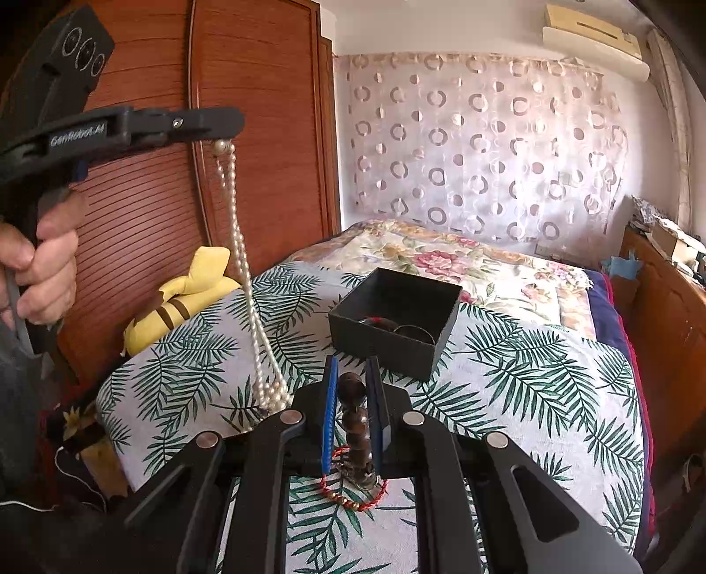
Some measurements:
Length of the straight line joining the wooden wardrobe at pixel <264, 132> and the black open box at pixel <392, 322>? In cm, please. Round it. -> 102 centimeters
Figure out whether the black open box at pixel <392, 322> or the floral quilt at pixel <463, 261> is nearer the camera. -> the black open box
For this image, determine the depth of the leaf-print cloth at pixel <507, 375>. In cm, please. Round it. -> 27 centimeters
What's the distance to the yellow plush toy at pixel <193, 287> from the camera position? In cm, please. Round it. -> 63 centimeters
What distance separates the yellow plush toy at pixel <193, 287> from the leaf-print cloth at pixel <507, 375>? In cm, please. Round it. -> 71 centimeters
